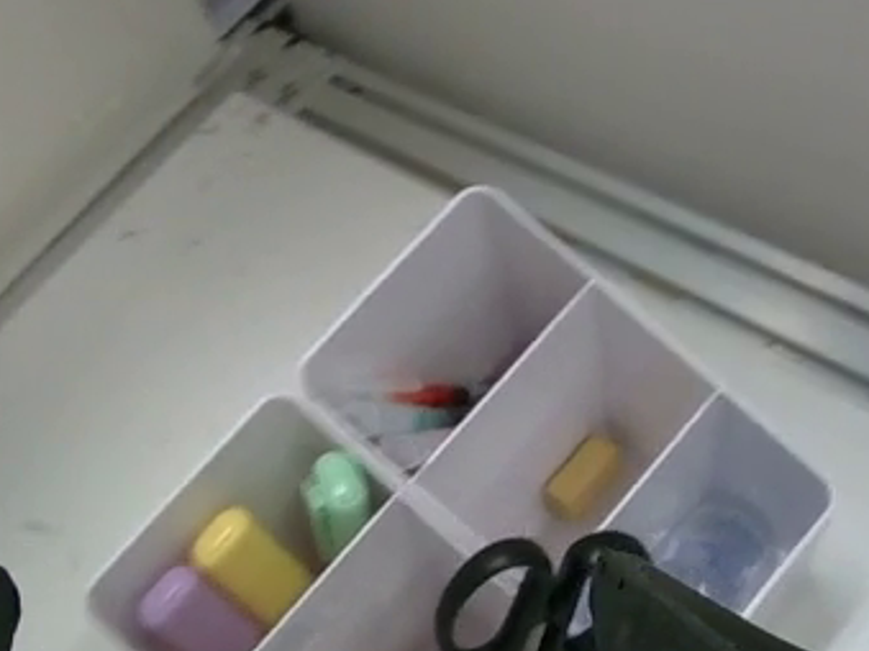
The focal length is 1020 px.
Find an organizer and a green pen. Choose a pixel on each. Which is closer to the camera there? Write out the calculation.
Organizer: at (488, 301), depth ≈ 37.9 cm
Green pen: at (339, 488), depth ≈ 32.3 cm
Depths: 32.3 < 37.9
Closer to the camera: green pen
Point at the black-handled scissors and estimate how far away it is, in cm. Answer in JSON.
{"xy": [531, 649], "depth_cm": 30.1}
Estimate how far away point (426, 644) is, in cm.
39.9
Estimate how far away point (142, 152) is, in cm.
60.7
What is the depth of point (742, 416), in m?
0.331
